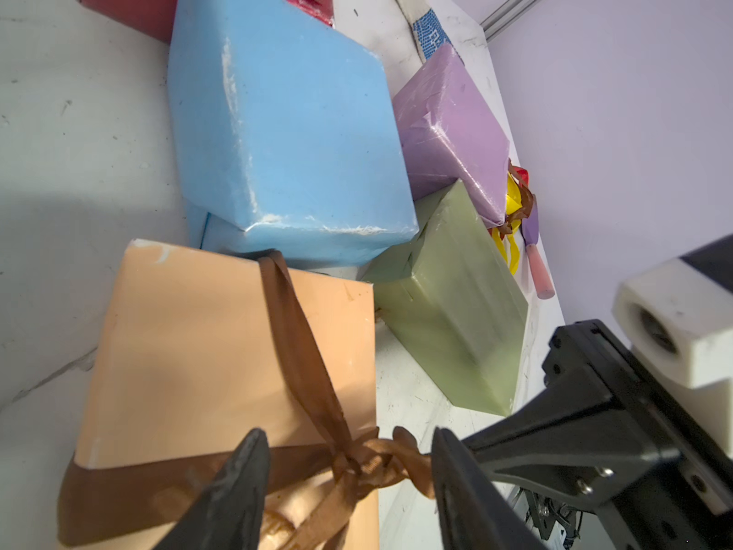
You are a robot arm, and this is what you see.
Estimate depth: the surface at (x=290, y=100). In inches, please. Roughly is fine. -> Maybe 6 in.
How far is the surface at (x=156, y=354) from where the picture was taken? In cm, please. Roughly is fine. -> Roughly 11 cm from the viewpoint.
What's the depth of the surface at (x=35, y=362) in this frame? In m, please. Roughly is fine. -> It's roughly 0.13 m from the lens.
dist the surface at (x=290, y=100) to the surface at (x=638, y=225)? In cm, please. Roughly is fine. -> roughly 71 cm
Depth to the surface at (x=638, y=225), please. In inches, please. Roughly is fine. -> Maybe 24 in.
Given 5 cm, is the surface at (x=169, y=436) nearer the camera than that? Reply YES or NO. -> NO
